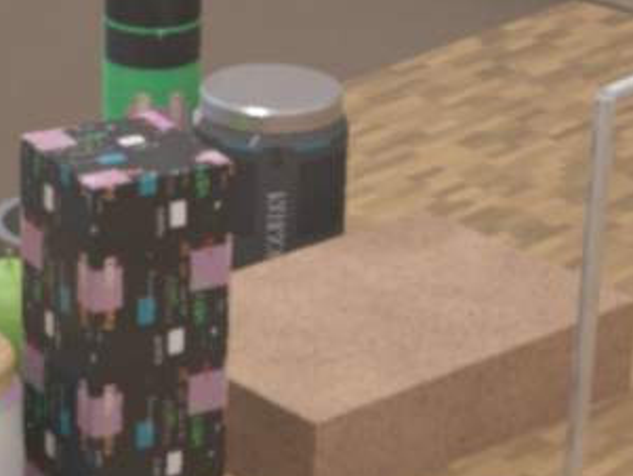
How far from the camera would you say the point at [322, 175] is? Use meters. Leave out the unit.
1.50

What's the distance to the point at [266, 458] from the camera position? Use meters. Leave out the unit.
1.29

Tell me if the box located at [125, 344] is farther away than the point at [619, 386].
No

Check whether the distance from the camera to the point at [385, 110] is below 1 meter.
No

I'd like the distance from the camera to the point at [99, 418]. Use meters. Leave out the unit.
1.18

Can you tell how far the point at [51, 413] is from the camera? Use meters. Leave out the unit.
1.22

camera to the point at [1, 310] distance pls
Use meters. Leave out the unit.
1.36

